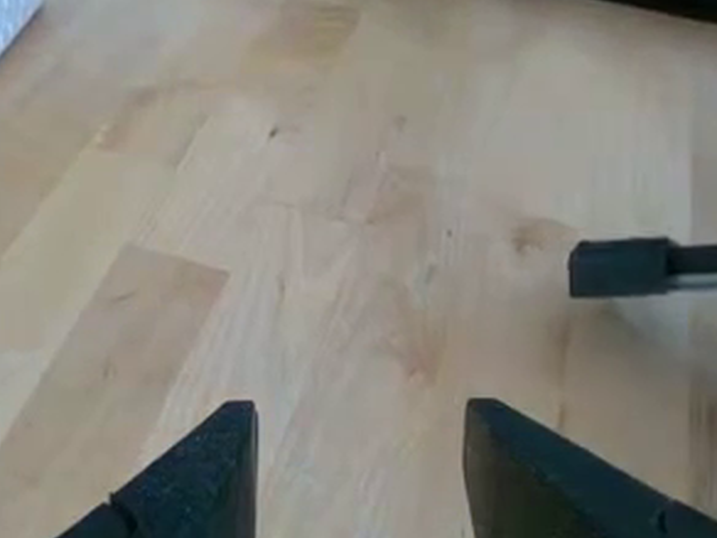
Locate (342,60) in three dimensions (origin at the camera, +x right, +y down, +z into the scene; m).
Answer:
(-0.010, -0.114, 0.438)

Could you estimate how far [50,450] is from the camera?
26.9 centimetres

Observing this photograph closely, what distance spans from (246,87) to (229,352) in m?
0.169

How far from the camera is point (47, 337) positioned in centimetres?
30.0

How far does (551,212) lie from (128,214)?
0.629 feet

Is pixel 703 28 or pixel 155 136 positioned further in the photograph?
pixel 703 28

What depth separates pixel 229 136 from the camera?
38.9cm

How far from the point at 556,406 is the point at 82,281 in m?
0.194

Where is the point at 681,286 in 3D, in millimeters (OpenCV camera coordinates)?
(115, 6, 297)

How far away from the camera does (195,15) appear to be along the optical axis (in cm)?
45.4

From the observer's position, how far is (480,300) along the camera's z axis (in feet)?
1.101

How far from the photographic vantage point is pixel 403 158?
39.0 centimetres

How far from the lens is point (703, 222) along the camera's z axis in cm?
38.1

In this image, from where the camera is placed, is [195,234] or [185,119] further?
[185,119]

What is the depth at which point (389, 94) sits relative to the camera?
0.421m

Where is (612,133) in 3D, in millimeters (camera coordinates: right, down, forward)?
(127, -68, 418)

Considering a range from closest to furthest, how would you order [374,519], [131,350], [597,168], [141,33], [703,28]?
[374,519]
[131,350]
[597,168]
[141,33]
[703,28]

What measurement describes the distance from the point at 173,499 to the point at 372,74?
0.380 meters

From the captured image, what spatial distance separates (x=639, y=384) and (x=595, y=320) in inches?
1.26

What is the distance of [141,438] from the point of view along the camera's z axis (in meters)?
0.277

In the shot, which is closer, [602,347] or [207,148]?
[602,347]

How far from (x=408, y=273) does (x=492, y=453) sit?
24.8cm

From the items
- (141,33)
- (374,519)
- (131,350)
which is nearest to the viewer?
(374,519)
